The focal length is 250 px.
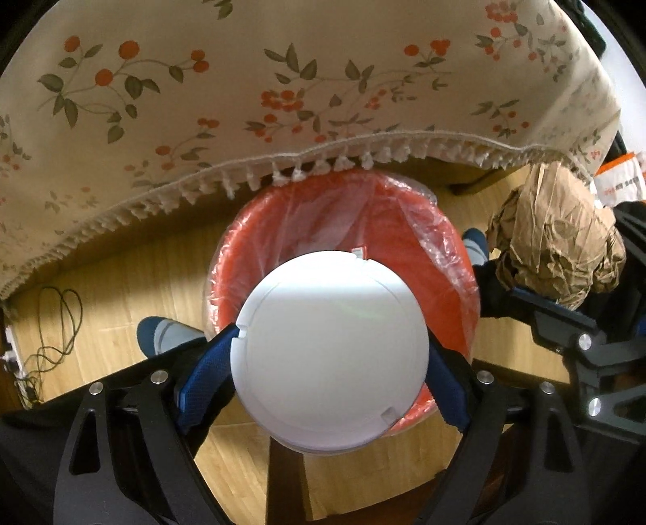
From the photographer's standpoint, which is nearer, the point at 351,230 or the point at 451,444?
the point at 351,230

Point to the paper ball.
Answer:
[556, 238]

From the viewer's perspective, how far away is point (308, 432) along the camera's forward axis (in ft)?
0.234

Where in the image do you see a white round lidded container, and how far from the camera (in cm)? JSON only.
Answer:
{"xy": [329, 347], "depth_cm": 8.9}

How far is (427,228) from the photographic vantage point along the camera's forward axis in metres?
0.273

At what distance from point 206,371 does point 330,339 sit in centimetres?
4.8

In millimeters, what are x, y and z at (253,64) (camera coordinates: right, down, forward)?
(-36, -107, 98)

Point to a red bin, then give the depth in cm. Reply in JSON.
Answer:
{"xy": [444, 250], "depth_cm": 27.0}

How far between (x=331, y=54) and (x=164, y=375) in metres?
0.170

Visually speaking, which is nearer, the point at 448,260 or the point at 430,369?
the point at 430,369

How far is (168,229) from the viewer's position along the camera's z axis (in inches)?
18.87

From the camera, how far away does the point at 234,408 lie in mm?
468

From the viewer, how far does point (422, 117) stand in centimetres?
17.5

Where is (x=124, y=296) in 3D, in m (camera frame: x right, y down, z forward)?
(-0.472, 0.081, 0.457)

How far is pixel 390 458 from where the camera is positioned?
48.5 cm

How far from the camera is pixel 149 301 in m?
0.468

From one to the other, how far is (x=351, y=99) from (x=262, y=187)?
134 mm

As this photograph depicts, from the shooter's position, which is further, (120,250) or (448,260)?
(120,250)

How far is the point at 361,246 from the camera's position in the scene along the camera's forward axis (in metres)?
0.419

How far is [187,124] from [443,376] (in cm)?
19.2
